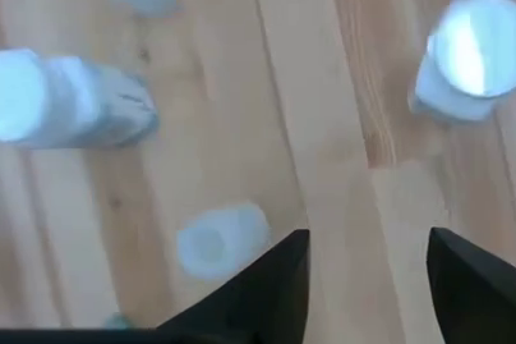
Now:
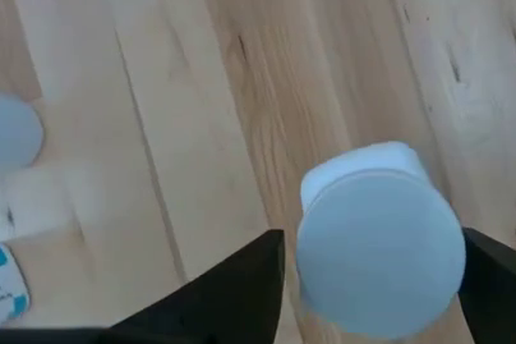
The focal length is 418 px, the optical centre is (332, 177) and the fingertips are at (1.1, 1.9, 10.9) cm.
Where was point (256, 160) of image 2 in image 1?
[342, 19]
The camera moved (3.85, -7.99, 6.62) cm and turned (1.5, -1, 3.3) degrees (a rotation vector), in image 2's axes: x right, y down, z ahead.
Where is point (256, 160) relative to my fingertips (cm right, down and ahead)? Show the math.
Same point in image 1: (342, 19)
Lens distortion: small
Corrected for the turn = (342, 19) rotated by (-1.5, 1, -3.3) degrees = (340, 31)
Parallax in y = 31 - 160 = -129 px
Pixels from centre = 31 - 177 = -146 px
Depth = (focal length * move down - pixels from centre * move ahead) / parallax = (418 * (-7.99) - (-146) * 6.62) / (-129) = (-3339.82 - (-966.52)) / (-129) = -2373.3 / (-129) = 18.4 cm
Right of the camera = (x - centre x) * depth / focal length = (256 - 332) * 18.4 / 418 = -3.3 cm
Down from the camera = (y - centre y) * depth / focal length = (160 - 177) * 18.4 / 418 = -0.7 cm
From the fingertips = (right, down, depth) - fingertips = (-3.3, -0.7, 18.4) - (1.1, 1.9, 10.9) = (-4.4, -2.6, 7.5) cm
Between the fingers? no
